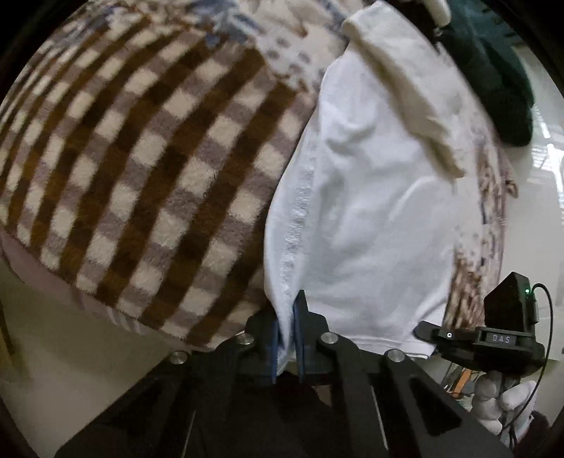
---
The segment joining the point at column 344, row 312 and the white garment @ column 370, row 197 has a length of ninety-seven millimetres.
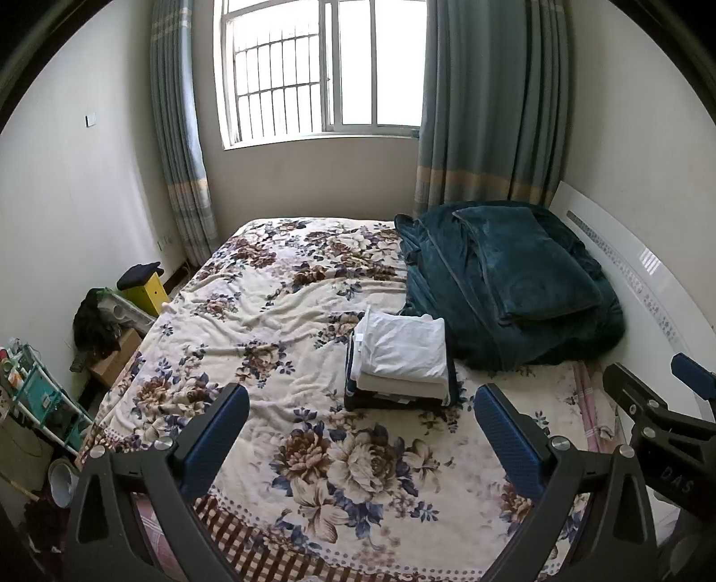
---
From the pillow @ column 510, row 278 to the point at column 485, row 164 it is eight hundred sixty millimetres.
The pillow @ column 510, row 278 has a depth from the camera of six hundred seventy-six millimetres.
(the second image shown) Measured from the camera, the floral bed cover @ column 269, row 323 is seven hundred ninety-nine millimetres away.
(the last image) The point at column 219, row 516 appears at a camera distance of three hundred sixty-nine millimetres.
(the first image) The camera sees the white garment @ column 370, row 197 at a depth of one hundred sixty-six millimetres.
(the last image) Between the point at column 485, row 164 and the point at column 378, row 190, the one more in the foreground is the point at column 485, row 164.
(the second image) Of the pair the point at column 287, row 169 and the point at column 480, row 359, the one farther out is the point at column 287, row 169.
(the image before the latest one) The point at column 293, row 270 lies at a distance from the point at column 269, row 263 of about eighteen millimetres.
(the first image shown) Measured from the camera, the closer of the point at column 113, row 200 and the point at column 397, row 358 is the point at column 397, row 358.
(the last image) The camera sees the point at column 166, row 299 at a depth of one thousand three hundred sixty-four millimetres.
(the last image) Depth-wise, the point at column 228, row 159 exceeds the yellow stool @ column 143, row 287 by two hundred eighty-seven millimetres.
